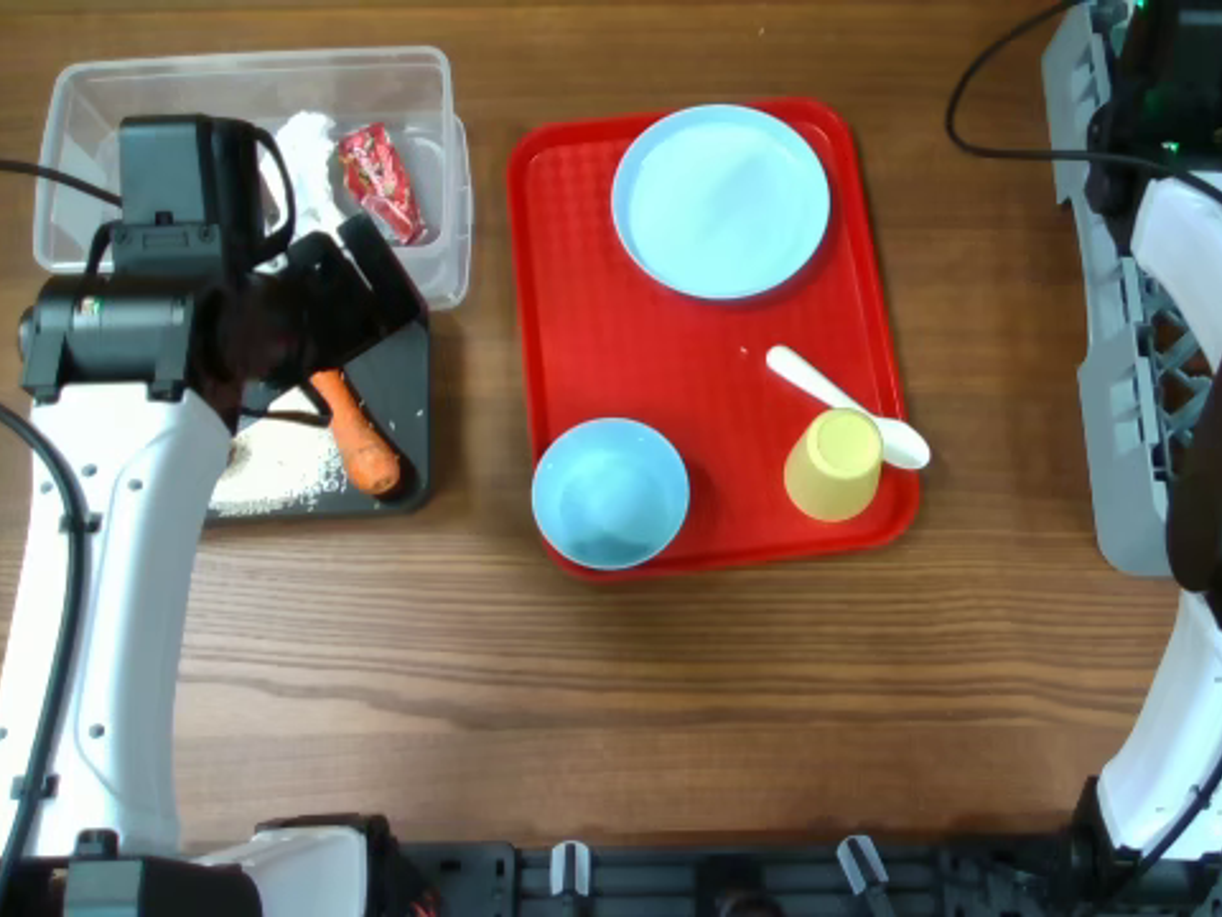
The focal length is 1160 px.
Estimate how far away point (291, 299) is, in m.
0.61
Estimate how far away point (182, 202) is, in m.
0.52
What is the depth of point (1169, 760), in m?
0.62
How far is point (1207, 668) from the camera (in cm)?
57.9
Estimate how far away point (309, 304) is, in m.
0.63
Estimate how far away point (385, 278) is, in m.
0.66
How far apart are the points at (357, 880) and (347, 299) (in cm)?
32.9
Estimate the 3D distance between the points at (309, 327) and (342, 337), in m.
0.03
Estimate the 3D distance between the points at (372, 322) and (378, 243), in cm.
5.2
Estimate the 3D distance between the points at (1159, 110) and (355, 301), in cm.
49.2
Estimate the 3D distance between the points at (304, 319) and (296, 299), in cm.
1.1
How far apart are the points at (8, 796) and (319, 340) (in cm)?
30.4
